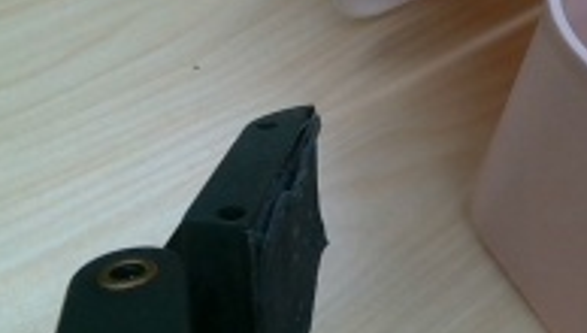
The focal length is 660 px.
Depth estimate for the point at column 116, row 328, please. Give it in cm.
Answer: Its depth is about 6.7 cm.
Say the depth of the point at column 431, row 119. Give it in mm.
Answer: Depth: 273 mm.
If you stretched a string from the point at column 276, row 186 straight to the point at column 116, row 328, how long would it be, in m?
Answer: approx 0.026 m
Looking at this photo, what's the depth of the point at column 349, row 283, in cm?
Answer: Maybe 24.3 cm.
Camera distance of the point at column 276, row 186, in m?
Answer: Approximately 0.084 m.
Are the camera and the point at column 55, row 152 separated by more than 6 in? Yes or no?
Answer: yes
